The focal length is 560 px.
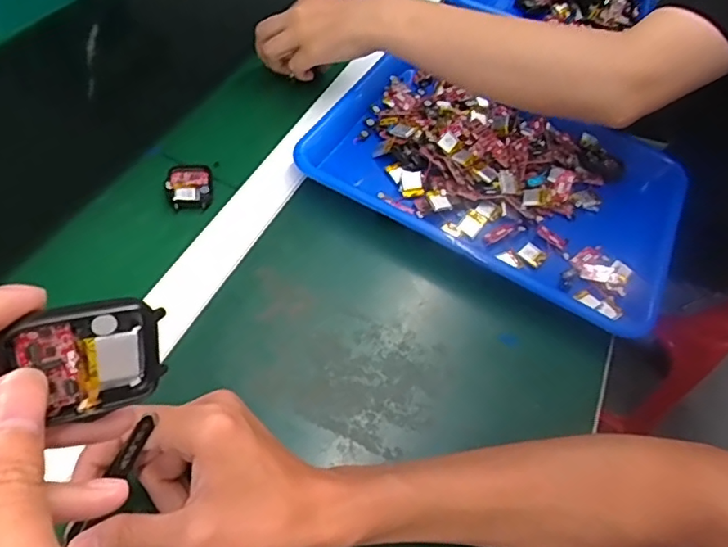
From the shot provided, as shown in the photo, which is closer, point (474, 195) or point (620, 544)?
point (620, 544)

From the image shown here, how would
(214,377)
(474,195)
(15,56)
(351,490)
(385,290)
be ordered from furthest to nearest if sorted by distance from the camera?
1. (15,56)
2. (474,195)
3. (385,290)
4. (214,377)
5. (351,490)

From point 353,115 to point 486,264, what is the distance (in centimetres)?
20.1

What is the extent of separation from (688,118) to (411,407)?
43.1 cm

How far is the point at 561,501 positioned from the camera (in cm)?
32.3

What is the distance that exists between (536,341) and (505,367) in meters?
0.039

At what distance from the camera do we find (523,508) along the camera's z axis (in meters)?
0.318

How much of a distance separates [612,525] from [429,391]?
142 millimetres

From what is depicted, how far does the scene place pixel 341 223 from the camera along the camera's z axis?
0.503 meters

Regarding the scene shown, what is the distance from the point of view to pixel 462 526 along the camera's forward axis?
1.045 feet

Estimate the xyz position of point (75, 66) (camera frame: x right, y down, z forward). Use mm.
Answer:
(-669, -479, 1309)

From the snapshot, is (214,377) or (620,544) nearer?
(620,544)

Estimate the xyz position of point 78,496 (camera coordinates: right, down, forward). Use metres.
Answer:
(-0.087, 0.068, 0.171)

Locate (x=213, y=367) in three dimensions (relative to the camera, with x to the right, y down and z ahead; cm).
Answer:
(-10.7, 6.7, 40.1)

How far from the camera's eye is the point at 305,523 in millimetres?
292

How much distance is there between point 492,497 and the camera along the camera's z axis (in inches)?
12.45

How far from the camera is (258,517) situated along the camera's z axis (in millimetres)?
284

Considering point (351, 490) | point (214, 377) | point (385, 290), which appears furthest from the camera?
point (385, 290)

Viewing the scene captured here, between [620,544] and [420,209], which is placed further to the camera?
[420,209]

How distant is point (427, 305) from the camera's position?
1.498 ft

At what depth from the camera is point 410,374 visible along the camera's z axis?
416 mm

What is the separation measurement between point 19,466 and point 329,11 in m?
0.452

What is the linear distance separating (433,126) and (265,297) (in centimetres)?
23.5
